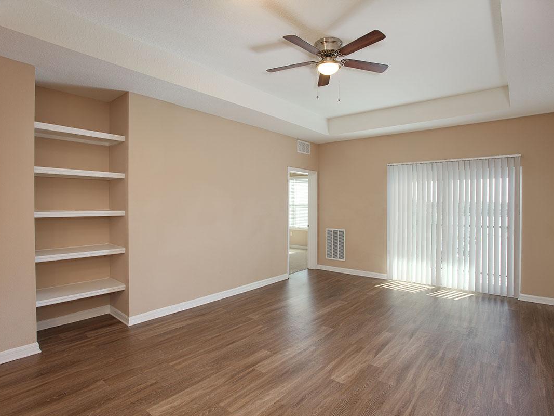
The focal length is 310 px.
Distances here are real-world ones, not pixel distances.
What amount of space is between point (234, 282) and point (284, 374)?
2.36 m

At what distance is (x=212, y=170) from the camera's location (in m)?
4.45

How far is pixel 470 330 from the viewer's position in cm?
351

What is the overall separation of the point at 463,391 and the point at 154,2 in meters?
3.84

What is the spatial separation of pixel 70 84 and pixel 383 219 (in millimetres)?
5197

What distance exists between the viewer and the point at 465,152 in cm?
504

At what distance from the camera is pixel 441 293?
4941 mm

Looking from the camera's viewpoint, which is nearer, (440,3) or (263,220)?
(440,3)

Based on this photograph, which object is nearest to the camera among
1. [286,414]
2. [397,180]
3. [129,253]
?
[286,414]

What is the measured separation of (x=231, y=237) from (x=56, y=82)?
2.88 meters

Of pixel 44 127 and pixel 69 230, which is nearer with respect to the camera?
pixel 44 127

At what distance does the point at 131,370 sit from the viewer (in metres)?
2.61

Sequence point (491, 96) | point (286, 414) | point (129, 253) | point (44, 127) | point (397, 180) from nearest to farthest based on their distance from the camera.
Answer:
point (286, 414) < point (44, 127) < point (129, 253) < point (491, 96) < point (397, 180)

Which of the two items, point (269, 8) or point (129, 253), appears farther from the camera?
point (129, 253)

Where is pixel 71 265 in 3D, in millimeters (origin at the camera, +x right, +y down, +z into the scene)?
(-2430, 683, 3588)

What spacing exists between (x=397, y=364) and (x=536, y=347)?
5.04 ft

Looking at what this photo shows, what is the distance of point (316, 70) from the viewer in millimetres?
3683

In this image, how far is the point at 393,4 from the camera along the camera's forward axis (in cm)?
243

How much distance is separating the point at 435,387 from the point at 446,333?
3.92ft

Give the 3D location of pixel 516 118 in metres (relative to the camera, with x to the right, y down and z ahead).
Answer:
(3.55, -1.33, 4.66)

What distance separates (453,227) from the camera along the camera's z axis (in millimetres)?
5143

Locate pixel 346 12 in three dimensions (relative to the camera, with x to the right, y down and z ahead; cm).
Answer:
(56, -161, 255)

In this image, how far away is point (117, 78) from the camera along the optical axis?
3.14 meters
